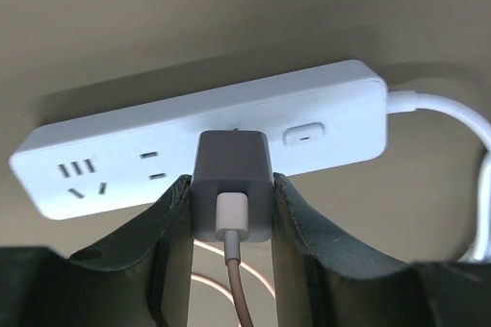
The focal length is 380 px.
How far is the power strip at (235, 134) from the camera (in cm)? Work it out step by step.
Physical span ≈ 17.3 cm
Endpoints: (20, 179), (385, 104)
Span in pixels = √((385 − 20)² + (179 − 104)²) = 373 px
Distance = focal length × physical span ÷ span in pixels = 380 × 17.3 ÷ 373 = 17.6 cm
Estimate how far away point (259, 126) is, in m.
0.169
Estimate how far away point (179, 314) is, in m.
0.104
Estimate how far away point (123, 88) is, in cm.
18.4
